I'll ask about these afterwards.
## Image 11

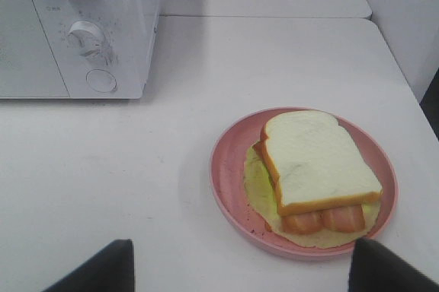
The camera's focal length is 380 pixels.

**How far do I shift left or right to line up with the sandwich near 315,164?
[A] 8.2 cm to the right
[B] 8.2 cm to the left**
A

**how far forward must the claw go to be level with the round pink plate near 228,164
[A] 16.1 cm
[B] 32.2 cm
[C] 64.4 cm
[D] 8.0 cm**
B

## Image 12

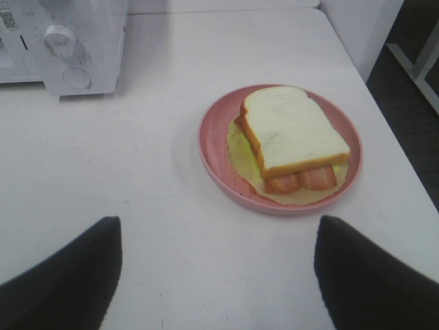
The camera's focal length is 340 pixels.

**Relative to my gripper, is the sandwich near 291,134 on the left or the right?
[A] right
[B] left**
A

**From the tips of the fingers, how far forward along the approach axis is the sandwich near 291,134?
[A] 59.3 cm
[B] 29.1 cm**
B

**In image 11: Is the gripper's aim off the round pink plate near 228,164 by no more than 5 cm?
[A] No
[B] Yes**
A

